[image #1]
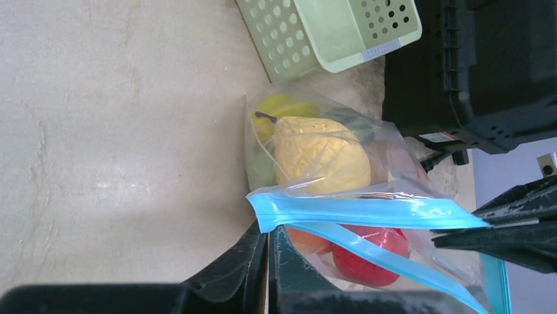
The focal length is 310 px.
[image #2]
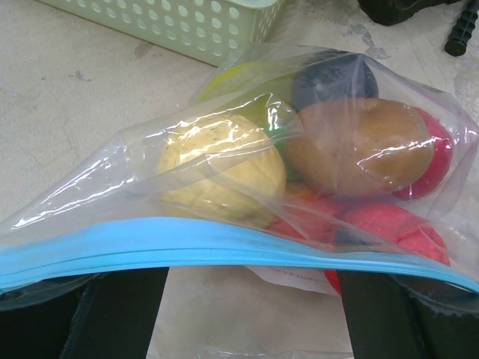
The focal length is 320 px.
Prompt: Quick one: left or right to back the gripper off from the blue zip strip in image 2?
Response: right

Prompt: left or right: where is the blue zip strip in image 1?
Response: right

